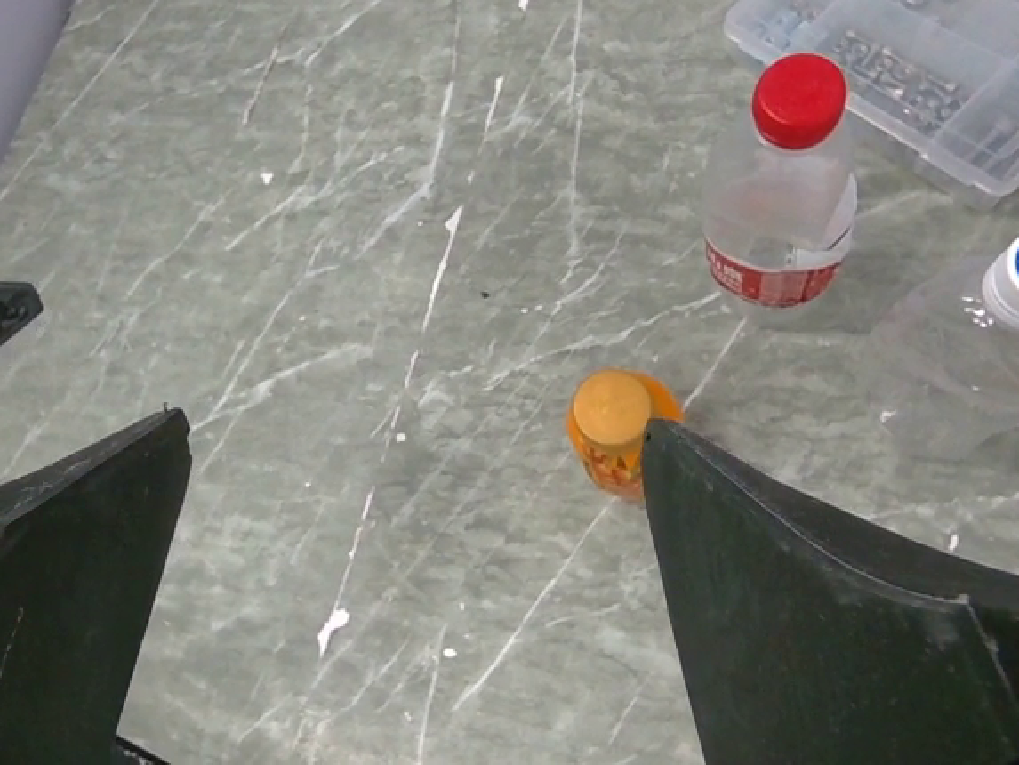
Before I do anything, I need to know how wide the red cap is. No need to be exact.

Approximately 31 millimetres

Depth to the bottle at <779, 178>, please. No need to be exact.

Approximately 323 millimetres

